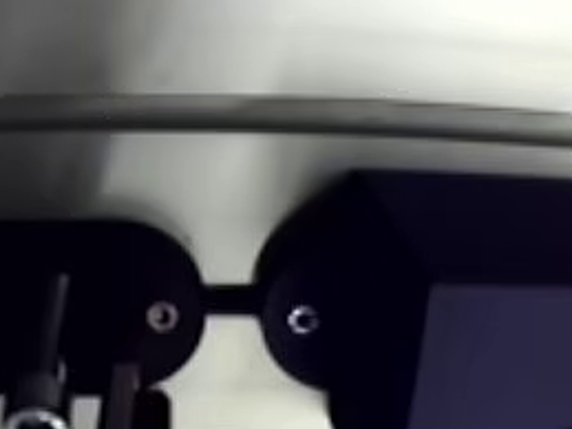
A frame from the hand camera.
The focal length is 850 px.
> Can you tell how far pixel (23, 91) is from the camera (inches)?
7.8 inches
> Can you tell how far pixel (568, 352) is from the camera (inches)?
6.3 inches
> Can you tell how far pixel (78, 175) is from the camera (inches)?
8.2 inches
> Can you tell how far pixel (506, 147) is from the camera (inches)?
8.7 inches
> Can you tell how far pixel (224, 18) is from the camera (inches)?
7.9 inches
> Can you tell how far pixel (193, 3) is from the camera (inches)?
7.8 inches
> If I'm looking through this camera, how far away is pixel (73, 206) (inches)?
8.3 inches
